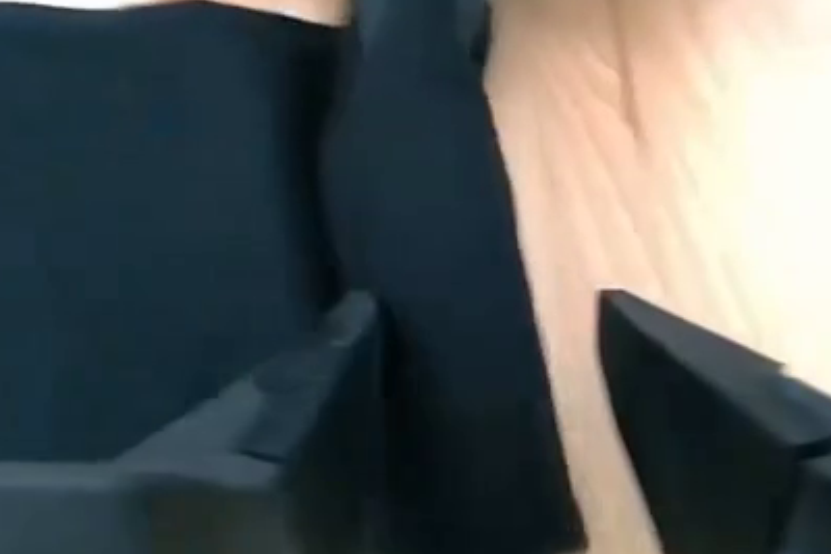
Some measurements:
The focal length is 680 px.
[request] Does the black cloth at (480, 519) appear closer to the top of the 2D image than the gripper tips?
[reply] no
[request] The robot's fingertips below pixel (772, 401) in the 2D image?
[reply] no
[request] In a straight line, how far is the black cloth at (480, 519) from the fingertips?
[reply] approx 4.8 centimeters
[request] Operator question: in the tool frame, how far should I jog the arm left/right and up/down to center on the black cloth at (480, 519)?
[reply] 0.1 centimeters right / 4.7 centimeters down
